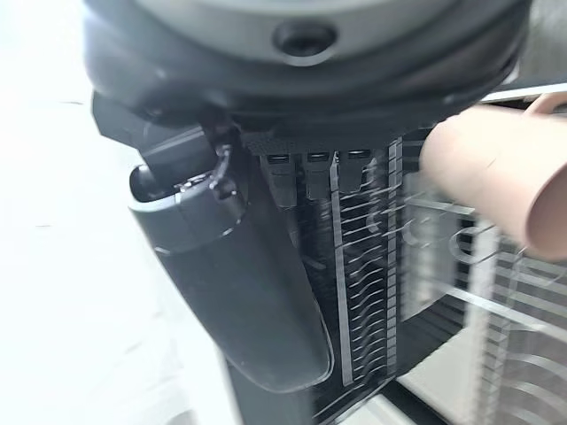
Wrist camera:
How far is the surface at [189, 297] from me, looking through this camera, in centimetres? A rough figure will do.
Around 7 centimetres.
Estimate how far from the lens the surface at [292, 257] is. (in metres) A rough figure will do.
I'd say 0.07 metres.
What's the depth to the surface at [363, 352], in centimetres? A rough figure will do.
Depth: 44 centimetres.
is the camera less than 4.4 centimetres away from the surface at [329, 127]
Nope.
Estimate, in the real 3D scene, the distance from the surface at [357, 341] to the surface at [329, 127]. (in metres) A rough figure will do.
The distance is about 0.44 metres.
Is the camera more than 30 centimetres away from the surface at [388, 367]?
Yep.
